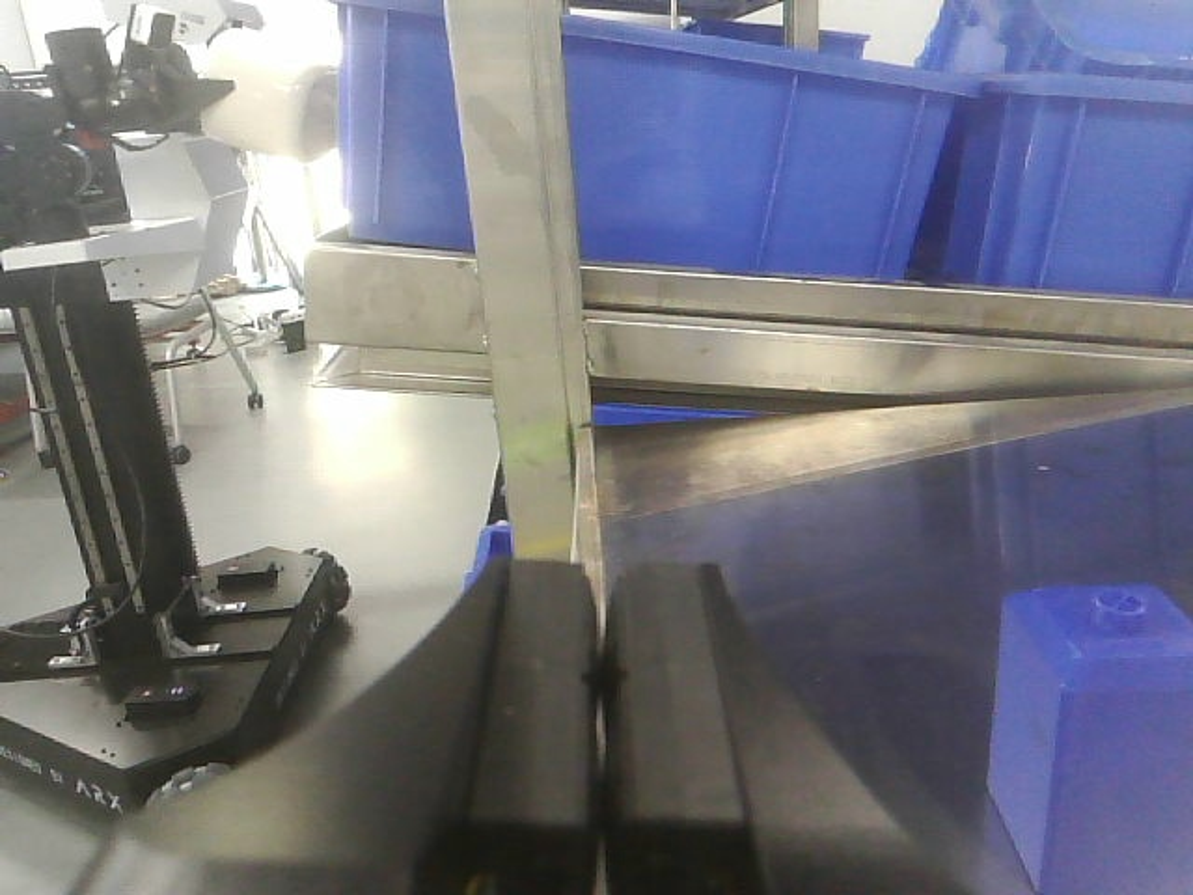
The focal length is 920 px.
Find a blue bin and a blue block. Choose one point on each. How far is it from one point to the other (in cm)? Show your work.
Blue bin: pixel (1074, 181), depth ≈ 64.1 cm
Blue block: pixel (1091, 754), depth ≈ 23.3 cm
Difference across the image ≈ 32.4 cm
Depth difference = 64.1 − 23.3 = 40.8 cm
Distance = √(difference across the image² + depth difference²) = √(32.4² + 40.8²) = 52.1 cm
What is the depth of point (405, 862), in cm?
5.9
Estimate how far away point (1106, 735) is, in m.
0.231
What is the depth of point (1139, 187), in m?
0.642
